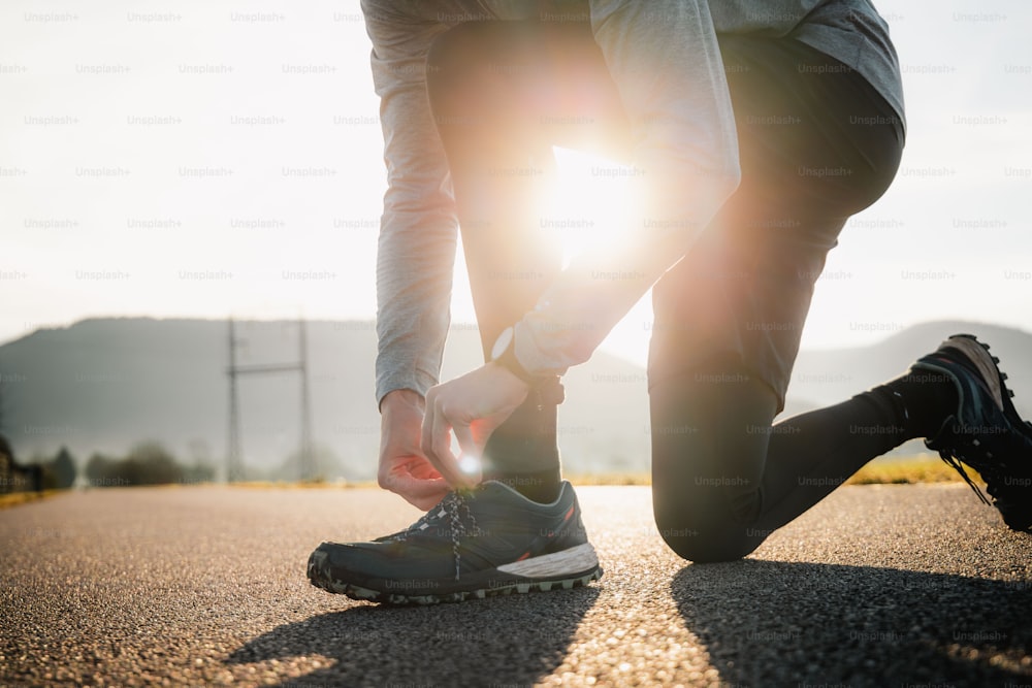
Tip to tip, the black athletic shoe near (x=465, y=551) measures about 280 millimetres.
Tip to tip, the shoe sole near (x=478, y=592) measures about 294 millimetres.
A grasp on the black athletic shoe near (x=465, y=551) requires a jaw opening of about 106 millimetres.
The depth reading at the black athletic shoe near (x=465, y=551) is 833 millimetres.
